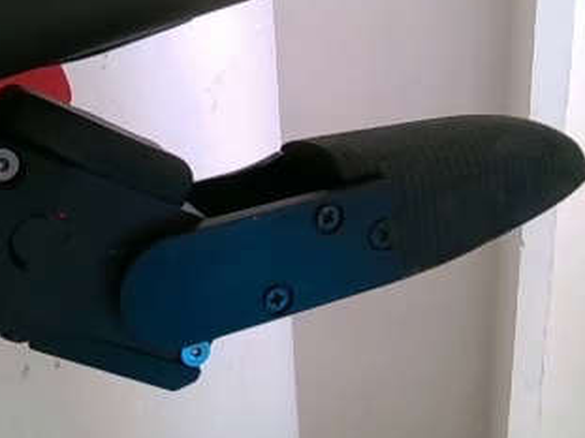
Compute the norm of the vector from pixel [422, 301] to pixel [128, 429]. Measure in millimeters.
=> 487mm
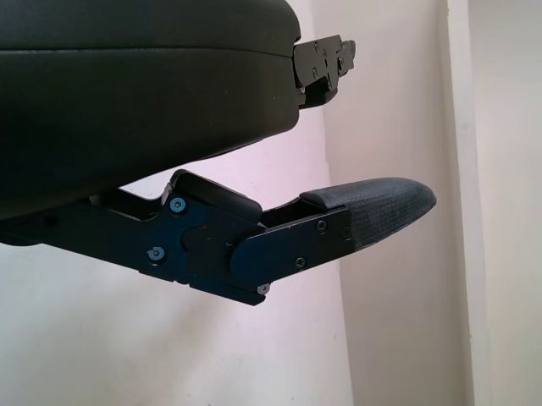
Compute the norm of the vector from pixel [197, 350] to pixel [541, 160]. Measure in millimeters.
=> 653mm
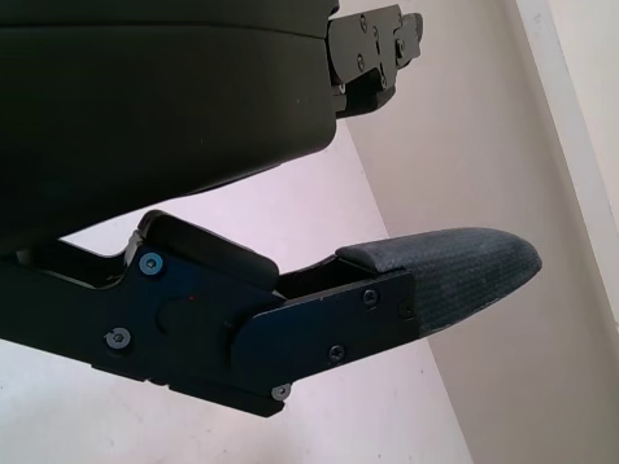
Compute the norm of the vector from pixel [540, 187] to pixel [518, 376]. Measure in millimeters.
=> 273mm
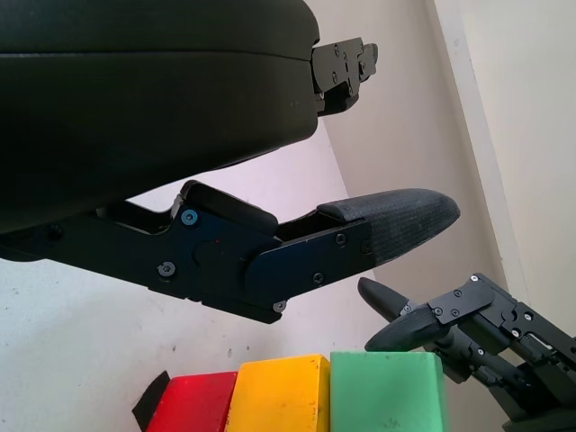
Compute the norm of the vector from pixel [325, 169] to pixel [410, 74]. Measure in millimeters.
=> 229mm
